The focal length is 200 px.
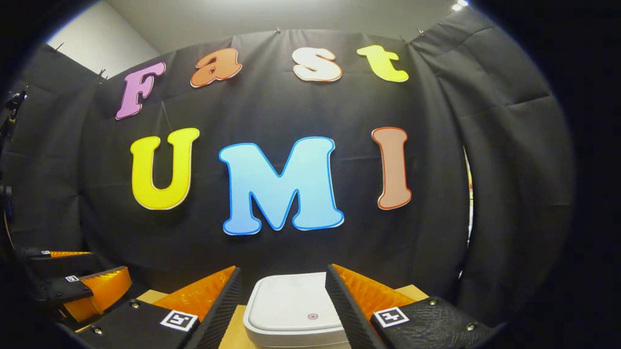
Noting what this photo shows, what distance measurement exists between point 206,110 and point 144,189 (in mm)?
371

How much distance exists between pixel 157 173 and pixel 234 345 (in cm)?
66.5

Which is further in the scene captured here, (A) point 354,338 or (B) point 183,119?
(B) point 183,119

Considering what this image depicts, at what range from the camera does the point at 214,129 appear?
1.851 feet

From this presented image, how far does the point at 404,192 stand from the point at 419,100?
42.5 cm

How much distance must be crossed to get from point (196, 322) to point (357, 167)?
0.580m

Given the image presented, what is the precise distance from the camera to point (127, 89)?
54.5 cm

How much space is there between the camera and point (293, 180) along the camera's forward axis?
54.4 centimetres

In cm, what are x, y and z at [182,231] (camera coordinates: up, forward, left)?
(-19.8, 52.2, 40.0)

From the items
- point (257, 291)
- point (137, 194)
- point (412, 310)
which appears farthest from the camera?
point (137, 194)

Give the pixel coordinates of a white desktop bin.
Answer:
(298,325)

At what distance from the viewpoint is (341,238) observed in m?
0.571

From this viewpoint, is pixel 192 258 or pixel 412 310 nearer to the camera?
pixel 412 310

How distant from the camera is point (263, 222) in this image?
0.530 m

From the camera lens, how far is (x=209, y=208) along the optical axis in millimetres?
536

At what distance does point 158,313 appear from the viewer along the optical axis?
0.150 feet

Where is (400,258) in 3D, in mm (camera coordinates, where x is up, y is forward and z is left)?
(-330, 632, -346)

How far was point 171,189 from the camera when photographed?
1.702 feet
